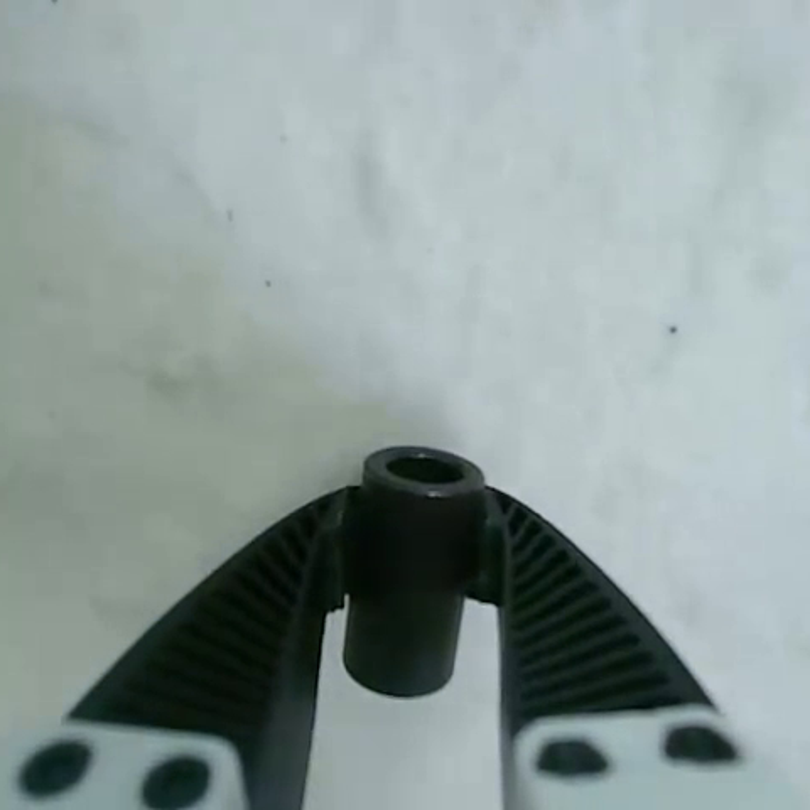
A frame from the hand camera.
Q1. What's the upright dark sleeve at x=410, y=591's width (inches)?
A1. 0.9in wide.

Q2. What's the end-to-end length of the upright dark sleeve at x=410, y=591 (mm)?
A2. Probably 38mm.

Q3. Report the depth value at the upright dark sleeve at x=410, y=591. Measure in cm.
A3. 11.4cm.

